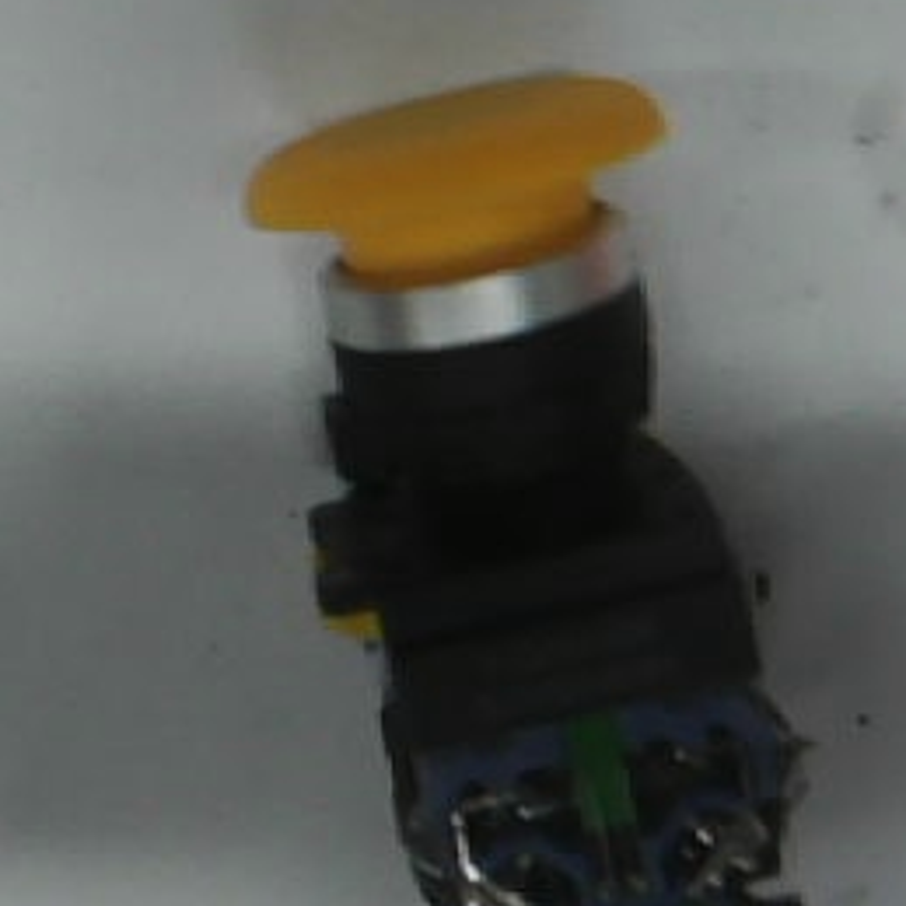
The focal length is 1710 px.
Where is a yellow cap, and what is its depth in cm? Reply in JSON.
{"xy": [446, 187], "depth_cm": 14.8}
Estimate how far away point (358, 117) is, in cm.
16.9
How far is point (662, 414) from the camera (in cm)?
17.7
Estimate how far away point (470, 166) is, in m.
0.148
